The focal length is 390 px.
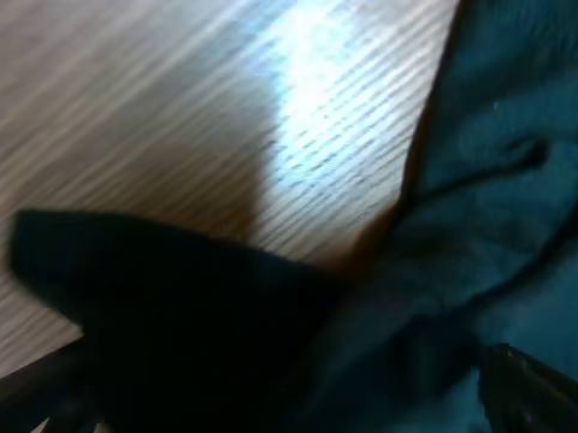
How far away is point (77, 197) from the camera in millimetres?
144

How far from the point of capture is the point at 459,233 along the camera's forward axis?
155 mm

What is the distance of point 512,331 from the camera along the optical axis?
16.2cm

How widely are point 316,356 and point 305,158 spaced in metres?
0.080

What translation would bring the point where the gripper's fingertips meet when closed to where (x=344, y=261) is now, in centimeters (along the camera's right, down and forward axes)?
(2.1, -1.6, 6.4)

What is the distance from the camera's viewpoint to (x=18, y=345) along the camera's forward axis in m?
0.154

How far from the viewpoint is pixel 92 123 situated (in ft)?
0.454

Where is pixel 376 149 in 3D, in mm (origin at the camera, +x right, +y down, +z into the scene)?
(34, -26, 150)

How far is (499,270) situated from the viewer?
0.518 ft

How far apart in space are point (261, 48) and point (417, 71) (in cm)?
5.8

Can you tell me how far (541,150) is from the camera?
15.3cm

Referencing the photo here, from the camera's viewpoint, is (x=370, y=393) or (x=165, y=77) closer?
(x=165, y=77)

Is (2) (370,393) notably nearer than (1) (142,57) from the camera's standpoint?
No

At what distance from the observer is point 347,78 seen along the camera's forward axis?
14.3 cm

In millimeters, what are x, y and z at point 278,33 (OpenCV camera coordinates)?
(-4, -65, 138)

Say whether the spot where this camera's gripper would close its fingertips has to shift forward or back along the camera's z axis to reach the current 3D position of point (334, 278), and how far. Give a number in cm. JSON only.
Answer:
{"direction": "forward", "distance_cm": 6.4}

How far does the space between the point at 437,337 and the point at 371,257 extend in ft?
0.140

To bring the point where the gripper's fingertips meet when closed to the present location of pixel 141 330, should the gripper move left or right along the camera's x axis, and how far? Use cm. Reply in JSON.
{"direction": "left", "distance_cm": 5.9}

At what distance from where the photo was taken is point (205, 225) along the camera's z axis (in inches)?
5.92

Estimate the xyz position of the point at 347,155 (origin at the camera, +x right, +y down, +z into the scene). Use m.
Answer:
(0.022, -0.023, 0.149)

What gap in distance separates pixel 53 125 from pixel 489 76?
0.160m

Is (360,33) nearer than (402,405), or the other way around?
(360,33)

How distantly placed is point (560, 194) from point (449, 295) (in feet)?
0.207

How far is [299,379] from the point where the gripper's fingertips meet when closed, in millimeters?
73

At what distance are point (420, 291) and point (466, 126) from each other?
2.62 inches
